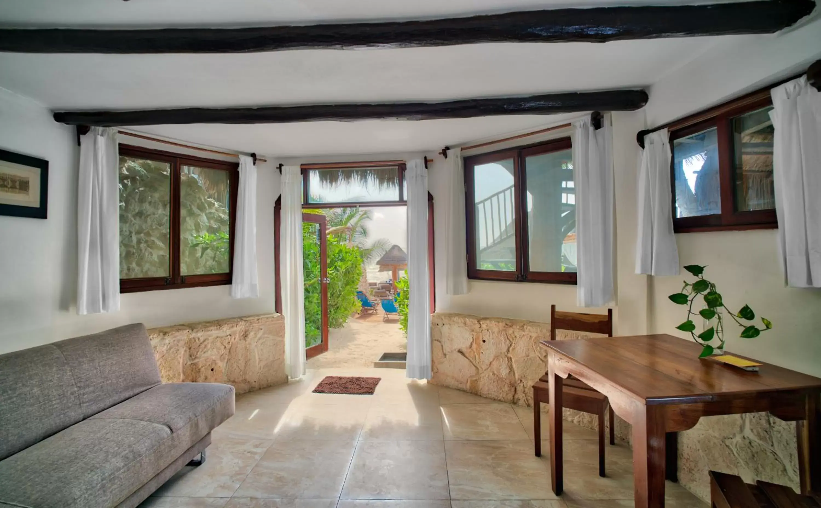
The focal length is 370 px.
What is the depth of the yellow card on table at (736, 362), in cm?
158.7
